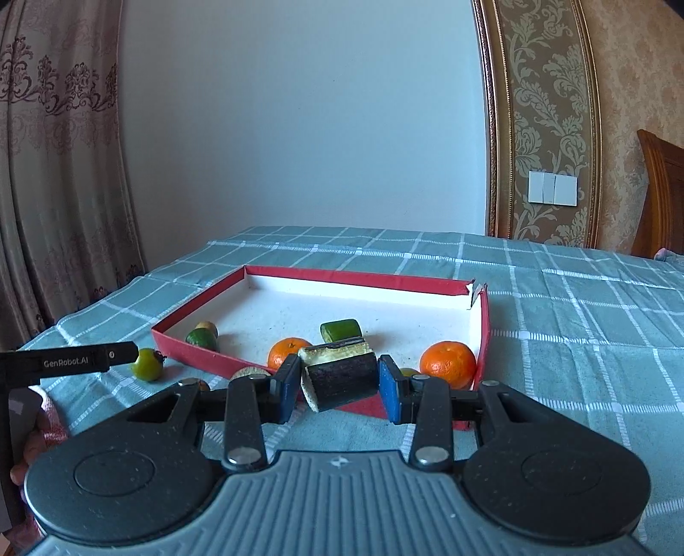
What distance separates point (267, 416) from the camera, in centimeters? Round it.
9
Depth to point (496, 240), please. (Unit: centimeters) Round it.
60
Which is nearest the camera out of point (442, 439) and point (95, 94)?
point (442, 439)
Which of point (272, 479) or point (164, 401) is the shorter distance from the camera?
point (272, 479)
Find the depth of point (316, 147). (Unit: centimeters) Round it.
88
